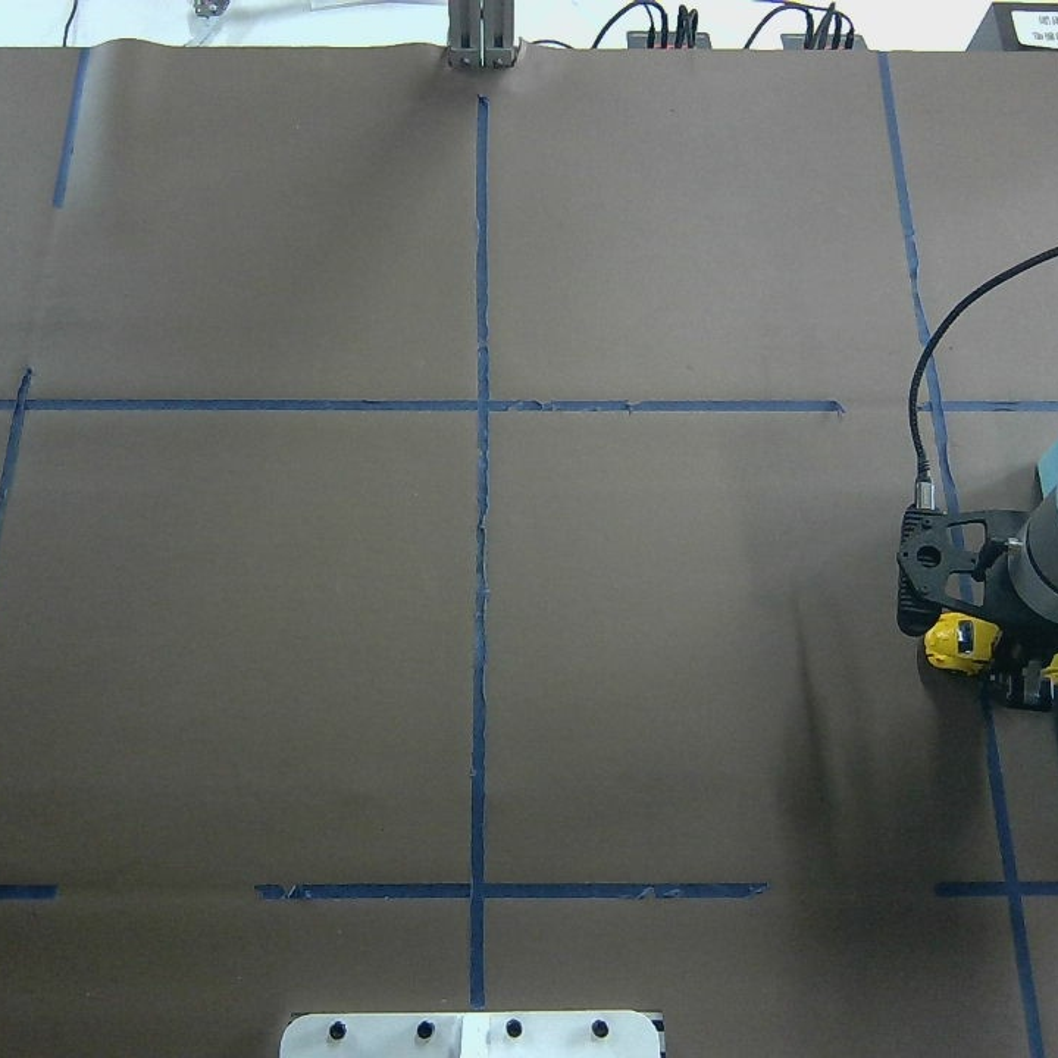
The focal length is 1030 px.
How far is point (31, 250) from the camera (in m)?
0.947
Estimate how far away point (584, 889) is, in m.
0.761
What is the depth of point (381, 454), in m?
0.884
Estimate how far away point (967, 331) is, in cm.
93.1
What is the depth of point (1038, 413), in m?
0.897
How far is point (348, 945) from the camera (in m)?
0.740
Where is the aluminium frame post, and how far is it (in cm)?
(479, 33), 99.0 cm
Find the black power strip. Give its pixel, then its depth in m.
(839, 33), 1.128 m
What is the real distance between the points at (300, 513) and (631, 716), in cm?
31.8
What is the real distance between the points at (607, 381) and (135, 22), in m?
0.747
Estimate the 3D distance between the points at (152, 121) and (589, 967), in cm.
86.0
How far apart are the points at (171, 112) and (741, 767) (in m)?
0.816
